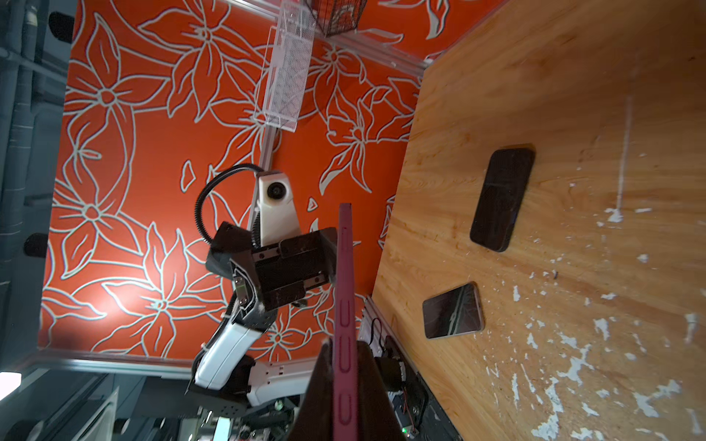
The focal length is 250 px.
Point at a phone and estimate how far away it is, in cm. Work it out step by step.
Pixel: (511, 161)
Endpoints: (482, 188), (521, 200)
Apparent span = sqrt((521 - 482)^2 + (200 - 188)^2) = 41 px
Actual span ≈ 6.7 cm
Distance = focal length * actual span / apparent span = 250 * 6.7 / 41 = 40.9 cm
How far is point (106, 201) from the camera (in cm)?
68.3
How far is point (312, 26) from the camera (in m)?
0.67
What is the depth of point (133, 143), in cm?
67.9
